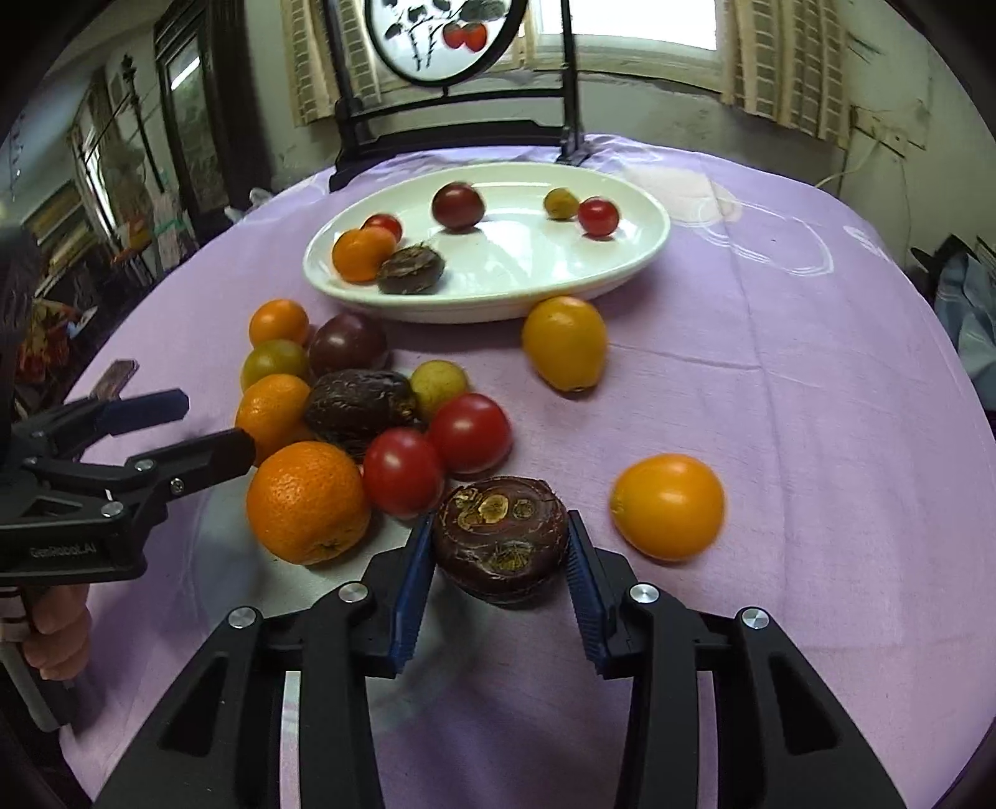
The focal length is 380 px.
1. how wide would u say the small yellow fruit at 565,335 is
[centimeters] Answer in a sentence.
The span of the small yellow fruit at 565,335 from edge to edge is 3.6 cm.
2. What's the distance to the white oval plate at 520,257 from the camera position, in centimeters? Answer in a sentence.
The estimated depth of the white oval plate at 520,257 from the camera is 24.0 cm.
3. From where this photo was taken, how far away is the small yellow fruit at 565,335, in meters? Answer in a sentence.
The small yellow fruit at 565,335 appears at a camera distance of 0.153 m.
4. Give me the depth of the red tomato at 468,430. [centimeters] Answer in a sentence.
In this image, the depth of the red tomato at 468,430 is roughly 13.5 cm.
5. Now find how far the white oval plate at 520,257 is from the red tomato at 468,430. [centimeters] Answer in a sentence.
The estimated distance from the white oval plate at 520,257 to the red tomato at 468,430 is 15.8 cm.
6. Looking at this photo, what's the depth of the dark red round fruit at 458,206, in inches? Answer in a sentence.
The range from the camera to the dark red round fruit at 458,206 is 9.8 in.
